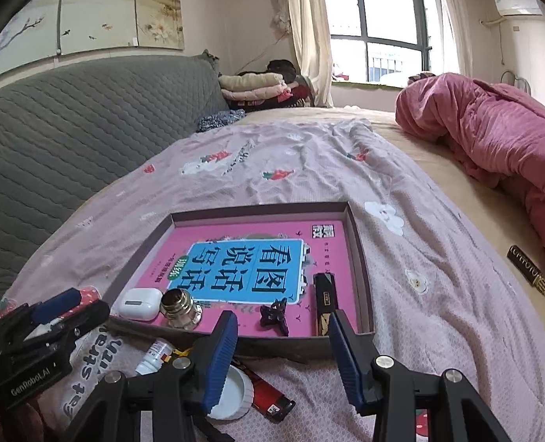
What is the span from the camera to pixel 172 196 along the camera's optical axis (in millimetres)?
531

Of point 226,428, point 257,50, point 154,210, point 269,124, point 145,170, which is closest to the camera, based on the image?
point 226,428

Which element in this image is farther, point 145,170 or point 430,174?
point 145,170

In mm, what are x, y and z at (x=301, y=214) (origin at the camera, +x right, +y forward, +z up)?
(44, 366, 10)

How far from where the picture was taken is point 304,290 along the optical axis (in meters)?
0.25

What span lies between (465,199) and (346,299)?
427 mm

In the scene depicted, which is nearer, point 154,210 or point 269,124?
point 154,210

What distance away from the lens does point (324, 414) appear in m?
0.14

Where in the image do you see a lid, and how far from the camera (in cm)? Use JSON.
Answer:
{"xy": [234, 391], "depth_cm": 16.1}

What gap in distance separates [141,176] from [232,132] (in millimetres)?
420

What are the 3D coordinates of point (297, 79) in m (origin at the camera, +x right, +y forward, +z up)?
(0.238, 2.232, 1.516)

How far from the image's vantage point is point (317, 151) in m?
0.64

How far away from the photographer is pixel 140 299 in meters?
0.24

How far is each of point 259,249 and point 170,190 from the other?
1.198ft

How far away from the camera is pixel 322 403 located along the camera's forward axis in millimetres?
148

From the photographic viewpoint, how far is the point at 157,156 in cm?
83.2

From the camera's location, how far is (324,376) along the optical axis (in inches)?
6.64

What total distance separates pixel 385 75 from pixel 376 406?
3818mm
